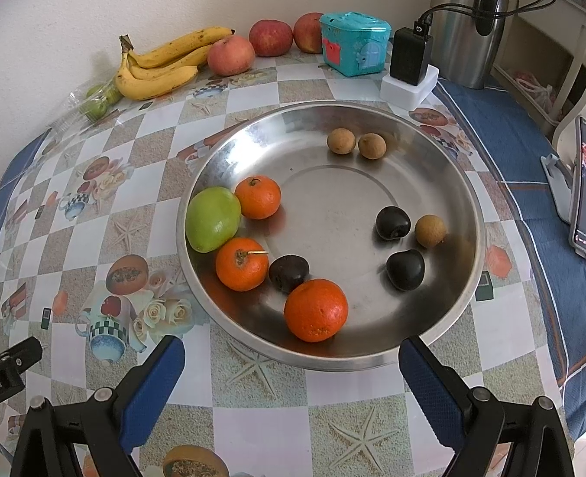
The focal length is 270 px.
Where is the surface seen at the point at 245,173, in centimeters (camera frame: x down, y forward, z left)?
(-6.0, 23.8, 4.3)

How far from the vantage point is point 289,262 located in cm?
17.5

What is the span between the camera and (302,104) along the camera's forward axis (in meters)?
0.24

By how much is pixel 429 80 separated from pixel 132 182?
39.0 cm

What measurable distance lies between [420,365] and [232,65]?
16.13 inches

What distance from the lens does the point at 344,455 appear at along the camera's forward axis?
126 millimetres

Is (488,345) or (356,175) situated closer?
(488,345)

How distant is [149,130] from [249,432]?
14.24 inches

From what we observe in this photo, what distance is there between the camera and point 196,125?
0.956 feet

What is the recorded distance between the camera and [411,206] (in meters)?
0.21

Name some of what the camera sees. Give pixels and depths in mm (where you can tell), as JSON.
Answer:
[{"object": "steel kettle", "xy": [471, 31]}, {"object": "black charger", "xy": [410, 59], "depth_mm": 230}, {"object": "teal toy box", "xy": [354, 44], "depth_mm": 270}, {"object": "green fruit", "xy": [212, 218], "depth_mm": 169}, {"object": "steel dish", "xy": [334, 356], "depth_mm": 135}, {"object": "stand", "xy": [559, 188]}]

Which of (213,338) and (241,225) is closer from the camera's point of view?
(213,338)

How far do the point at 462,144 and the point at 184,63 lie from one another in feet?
1.39

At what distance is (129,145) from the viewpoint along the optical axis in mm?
296

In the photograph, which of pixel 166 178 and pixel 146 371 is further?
pixel 166 178

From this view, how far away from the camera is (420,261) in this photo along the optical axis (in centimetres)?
16.7

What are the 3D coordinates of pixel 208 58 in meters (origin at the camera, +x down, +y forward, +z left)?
(-0.279, 0.324, 0.126)

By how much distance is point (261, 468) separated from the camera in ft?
0.41
